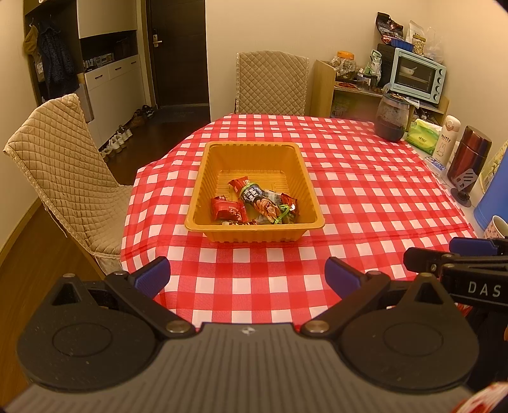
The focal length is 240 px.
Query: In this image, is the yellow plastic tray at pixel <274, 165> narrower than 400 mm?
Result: Yep.
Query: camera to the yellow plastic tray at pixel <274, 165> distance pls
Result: Roughly 55.5 cm from the viewpoint.
